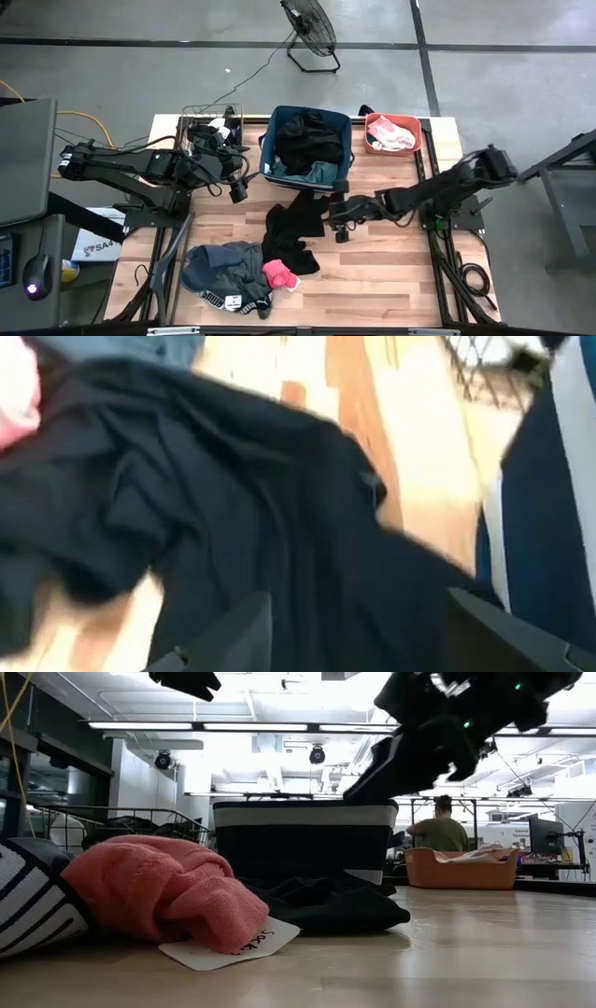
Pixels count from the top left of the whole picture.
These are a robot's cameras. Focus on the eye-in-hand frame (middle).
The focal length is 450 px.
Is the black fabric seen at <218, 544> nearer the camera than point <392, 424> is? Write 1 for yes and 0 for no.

1

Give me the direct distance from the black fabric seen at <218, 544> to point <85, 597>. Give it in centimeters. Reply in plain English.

It comes to 6.5 centimeters.

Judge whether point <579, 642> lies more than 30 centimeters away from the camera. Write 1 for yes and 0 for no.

0

